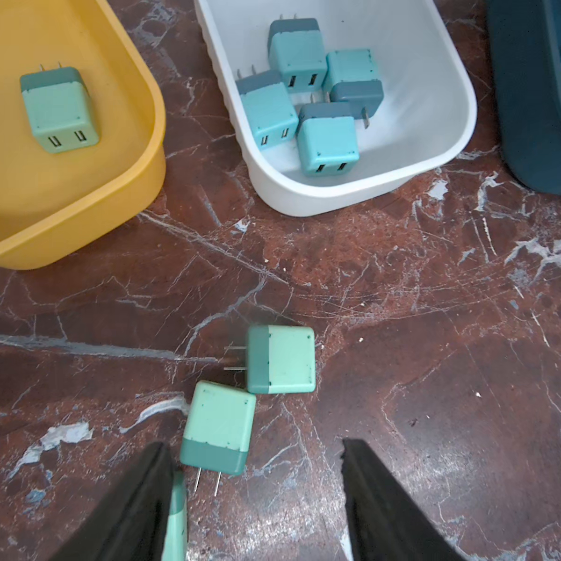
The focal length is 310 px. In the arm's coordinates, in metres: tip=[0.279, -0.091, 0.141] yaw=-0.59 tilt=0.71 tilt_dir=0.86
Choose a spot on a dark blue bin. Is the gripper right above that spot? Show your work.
Dark blue bin: at (543, 131)
Going straight down, the gripper lands at: (238, 405)
Offset right in the picture ~ 0.226 m
Offset up in the picture ~ 0.182 m
Picture right, in the arm's axes = (cos(yaw), sin(yaw)) = (cos(-0.59), sin(-0.59)) = (0.831, -0.556)
Picture up, in the arm's axes = (-sin(yaw), cos(yaw)) = (0.556, 0.831)
Move = offset right * picture right + offset up * picture up = 0.226 * (0.831, -0.556) + 0.182 * (0.556, 0.831) = (0.289, 0.026) m
New position = tip + move = (0.279, -0.091) + (0.289, 0.026) = (0.568, -0.065) m
Distance to move = sqrt(0.289**2 + 0.026**2) = 0.290 m
Lined up (within 0.02 m)? 0.290 >= 0.02, so no
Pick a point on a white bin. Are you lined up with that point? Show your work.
White bin: at (418, 133)
Going straight down, the gripper lands at: (238, 405)
Offset right in the picture ~ 0.142 m
Offset up in the picture ~ 0.191 m
Picture right, in the arm's axes = (cos(yaw), sin(yaw)) = (cos(-0.59), sin(-0.59)) = (0.831, -0.556)
Picture up, in the arm's axes = (-sin(yaw), cos(yaw)) = (0.556, 0.831)
Move = offset right * picture right + offset up * picture up = 0.142 * (0.831, -0.556) + 0.191 * (0.556, 0.831) = (0.224, 0.080) m
New position = tip + move = (0.279, -0.091) + (0.224, 0.080) = (0.503, -0.011) m
Distance to move = sqrt(0.224**2 + 0.080**2) = 0.238 m
Lined up (within 0.02 m)? 0.238 >= 0.02, so no
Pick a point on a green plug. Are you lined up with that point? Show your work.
Green plug: at (53, 90)
Going straight down, the gripper lands at: (238, 405)
Offset right in the picture ~ -0.133 m
Offset up in the picture ~ 0.201 m
Picture right, in the arm's axes = (cos(yaw), sin(yaw)) = (cos(-0.59), sin(-0.59)) = (0.831, -0.556)
Picture up, in the arm's axes = (-sin(yaw), cos(yaw)) = (0.556, 0.831)
Move = offset right * picture right + offset up * picture up = -0.133 * (0.831, -0.556) + 0.201 * (0.556, 0.831) = (0.001, 0.241) m
New position = tip + move = (0.279, -0.091) + (0.001, 0.241) = (0.280, 0.150) m
Distance to move = sqrt(0.001**2 + 0.241**2) = 0.241 m
Lined up (within 0.02 m)? 0.241 >= 0.02, so no
